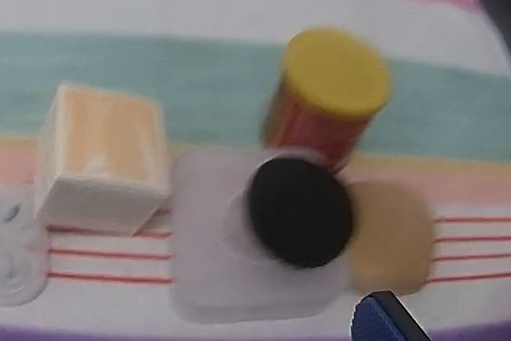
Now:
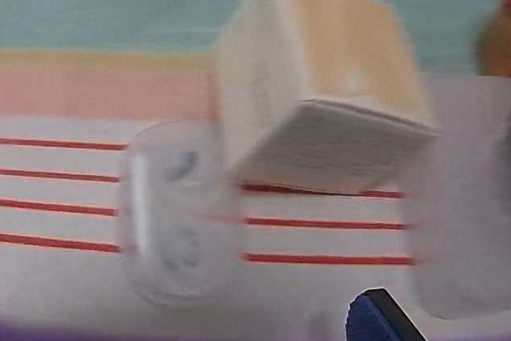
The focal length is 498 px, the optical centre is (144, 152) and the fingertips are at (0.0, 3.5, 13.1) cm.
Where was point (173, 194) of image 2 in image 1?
[5, 232]
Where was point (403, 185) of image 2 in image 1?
[173, 228]
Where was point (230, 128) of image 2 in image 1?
[36, 190]
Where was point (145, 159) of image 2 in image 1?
out of view
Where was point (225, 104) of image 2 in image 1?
[36, 174]
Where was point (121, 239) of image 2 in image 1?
out of view
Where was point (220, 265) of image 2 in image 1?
[29, 278]
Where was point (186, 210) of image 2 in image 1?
[13, 243]
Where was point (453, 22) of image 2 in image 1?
[250, 100]
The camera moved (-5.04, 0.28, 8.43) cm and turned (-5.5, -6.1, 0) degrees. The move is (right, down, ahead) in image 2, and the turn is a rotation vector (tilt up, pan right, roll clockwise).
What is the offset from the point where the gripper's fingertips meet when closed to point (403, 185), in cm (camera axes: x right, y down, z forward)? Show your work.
Match in image 1: (173, 228)
Lens distortion: too large to triangulate
Depth ≈ 15.6 cm
Right of the camera ≈ 9.0 cm
Down from the camera ≈ 1.1 cm
Offset = (right, down, depth) - fingertips = (9.0, 1.1, 15.6) - (0.0, 3.5, 13.1) = (9.0, -2.4, 2.5) cm
Between the fingers? no
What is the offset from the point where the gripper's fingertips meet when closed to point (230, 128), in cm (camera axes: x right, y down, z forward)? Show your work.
Match in image 1: (36, 190)
Lens distortion: small
Without the rotation = (36, 190) rotated by (5.5, 6.1, 0) degrees = (91, 142)
Parallax in x = 91 - 230 = -139 px
Pixels from centre = 91 - 144 = -53 px
Depth = (focal length × move right - pixels from centre × move ahead) / parallax = (498 × (-5.04) - (-53) × 8.43) / (-139) = (-2509.92 - (-446.79)) / (-139) = -2063.13 / (-139) = 14.8 cm
Right of the camera = (x - centre x) × depth / focal length = (230 - 144) × 14.8 / 498 = 2.6 cm
Down from the camera = (y - centre y) × depth / focal length = (128 - 152) × 14.8 / 498 = -0.7 cm
Offset = (right, down, depth) - fingertips = (2.6, -0.7, 14.8) - (0.0, 3.5, 13.1) = (2.6, -4.2, 1.7) cm
Between the fingers? no
